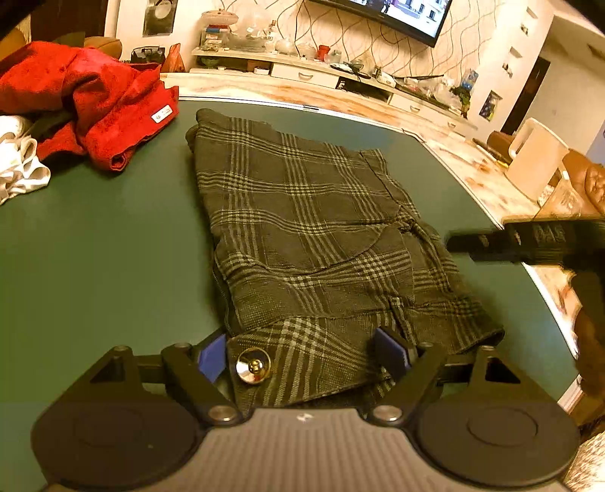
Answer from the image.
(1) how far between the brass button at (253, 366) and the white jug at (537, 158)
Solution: 944 mm.
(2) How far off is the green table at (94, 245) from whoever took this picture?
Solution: 170 mm.
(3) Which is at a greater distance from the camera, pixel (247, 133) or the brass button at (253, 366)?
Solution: Pixel (247, 133).
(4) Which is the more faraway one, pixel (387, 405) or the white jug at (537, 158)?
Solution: The white jug at (537, 158).
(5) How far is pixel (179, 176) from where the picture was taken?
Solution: 245 mm.
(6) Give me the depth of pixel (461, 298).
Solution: 197 mm.
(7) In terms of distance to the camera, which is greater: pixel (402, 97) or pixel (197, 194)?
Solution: Pixel (402, 97).
